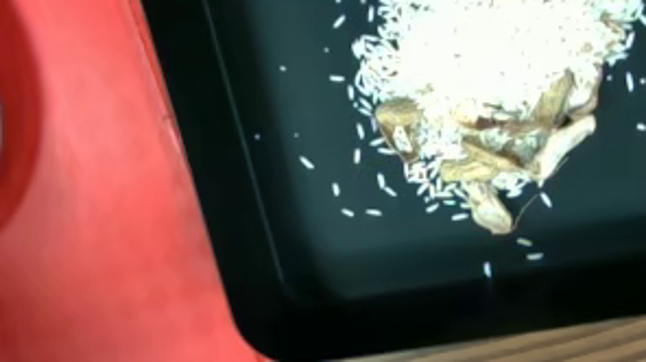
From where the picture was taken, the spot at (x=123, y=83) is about 31.9 cm away.
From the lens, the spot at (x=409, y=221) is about 30.6 cm away.
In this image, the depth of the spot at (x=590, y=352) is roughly 30.3 cm.
